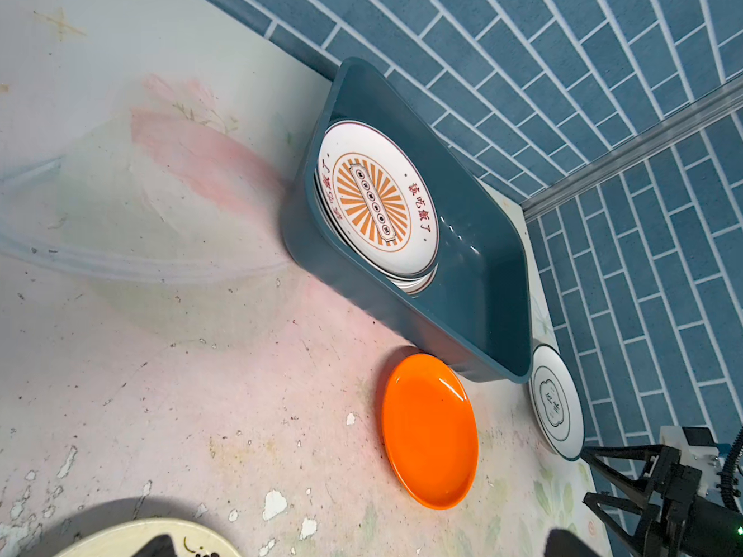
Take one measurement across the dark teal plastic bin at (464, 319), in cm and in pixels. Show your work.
Actual span ≈ 35.0 cm
Opposite edges: (312, 139), (529, 373)
Span in the image = sqrt((529 - 312)^2 + (373 - 139)^2) = 319 px
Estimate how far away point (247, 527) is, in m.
0.270
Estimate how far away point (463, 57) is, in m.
0.510
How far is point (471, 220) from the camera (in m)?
0.548
